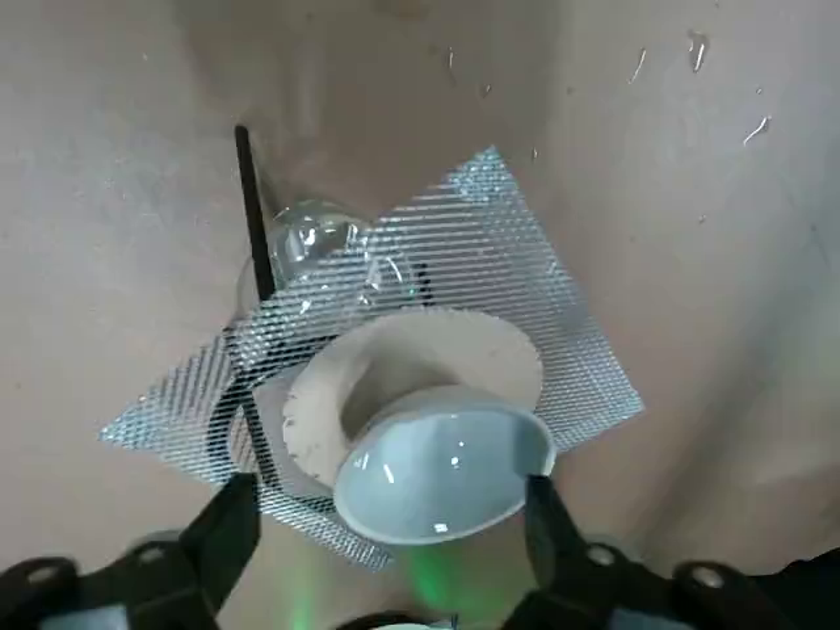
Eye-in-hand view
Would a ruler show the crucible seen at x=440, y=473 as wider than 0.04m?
Yep.
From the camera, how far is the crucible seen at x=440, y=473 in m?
0.147
